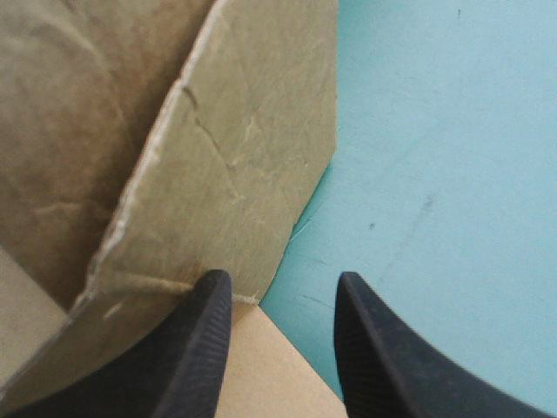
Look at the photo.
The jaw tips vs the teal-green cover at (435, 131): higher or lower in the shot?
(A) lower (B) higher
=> A
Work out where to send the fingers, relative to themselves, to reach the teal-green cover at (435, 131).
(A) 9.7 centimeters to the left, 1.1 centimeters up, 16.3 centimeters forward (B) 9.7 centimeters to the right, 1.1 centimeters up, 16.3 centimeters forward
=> B
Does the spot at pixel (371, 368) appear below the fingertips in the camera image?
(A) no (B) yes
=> B
